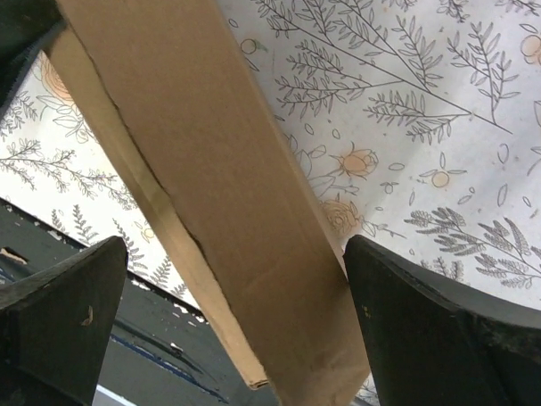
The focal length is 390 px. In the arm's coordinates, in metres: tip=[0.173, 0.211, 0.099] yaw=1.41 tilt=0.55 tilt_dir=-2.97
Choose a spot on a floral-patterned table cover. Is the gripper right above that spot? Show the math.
Floral-patterned table cover: at (434, 78)
Spot straight below the gripper: (267, 171)
Gap right in the image ≈ 0.087 m
Gap up in the image ≈ 0.056 m
Image right, in the arm's axes = (cos(yaw), sin(yaw)) = (cos(1.41), sin(1.41)) = (0.160, 0.987)
Image up, in the arm's axes = (-sin(yaw), cos(yaw)) = (-0.987, 0.160)
Move = gap right × image right + gap up × image up = 0.087 × (0.160, 0.987) + 0.056 × (-0.987, 0.160) = (-0.041, 0.095) m
Target = tip + move = (0.173, 0.211) + (-0.041, 0.095) = (0.132, 0.306) m
Length of the move = √((-0.041)² + 0.095²) = 0.103 m
Lined up (within 0.02 m)? 0.103 ≥ 0.02, so no
